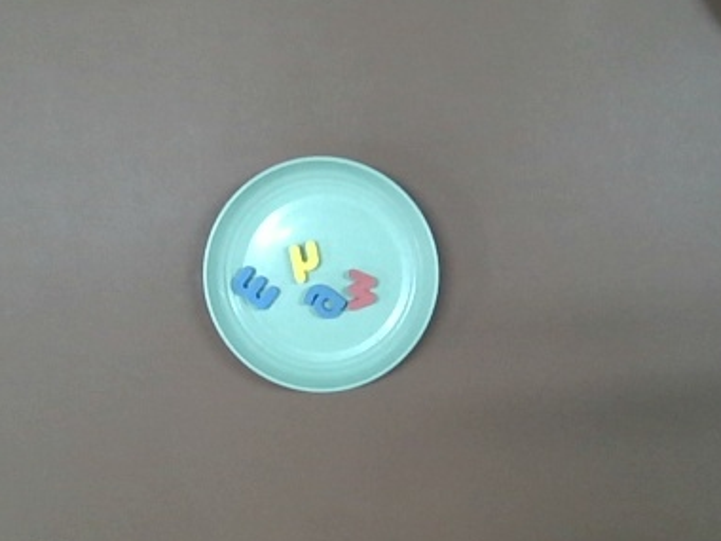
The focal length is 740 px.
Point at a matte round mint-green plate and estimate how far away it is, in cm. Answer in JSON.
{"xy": [321, 325], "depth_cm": 64.9}
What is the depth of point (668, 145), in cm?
63.6
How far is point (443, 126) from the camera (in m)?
0.637
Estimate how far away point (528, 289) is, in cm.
65.0
